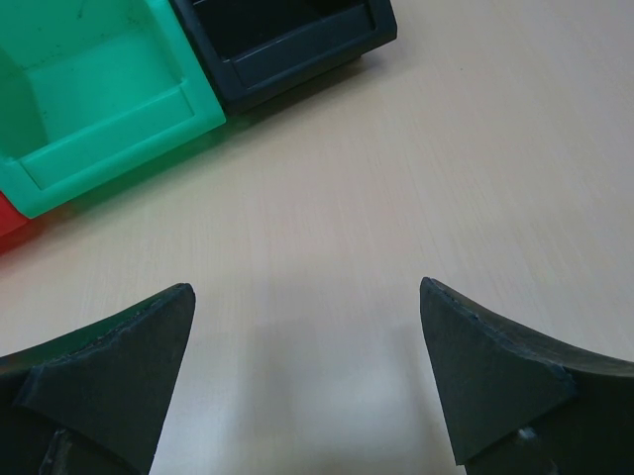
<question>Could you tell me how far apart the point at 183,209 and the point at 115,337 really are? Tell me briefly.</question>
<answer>Approximately 14.7 centimetres.</answer>
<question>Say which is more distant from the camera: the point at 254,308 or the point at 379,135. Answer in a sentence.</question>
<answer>I think the point at 379,135.</answer>
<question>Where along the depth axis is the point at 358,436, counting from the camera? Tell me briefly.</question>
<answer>About 16.4 centimetres.</answer>
